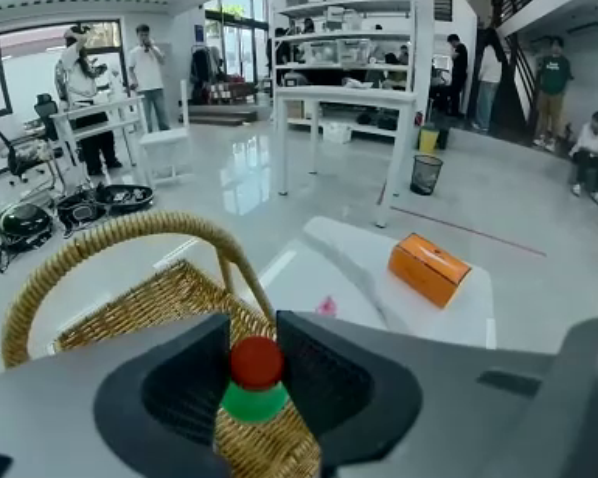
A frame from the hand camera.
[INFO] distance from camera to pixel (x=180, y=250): 115 centimetres
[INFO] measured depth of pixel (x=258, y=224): 139 centimetres
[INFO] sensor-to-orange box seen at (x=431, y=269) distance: 46 centimetres
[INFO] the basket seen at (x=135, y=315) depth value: 19 centimetres
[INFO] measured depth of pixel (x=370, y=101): 107 centimetres
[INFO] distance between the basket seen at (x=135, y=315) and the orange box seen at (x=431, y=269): 50 centimetres
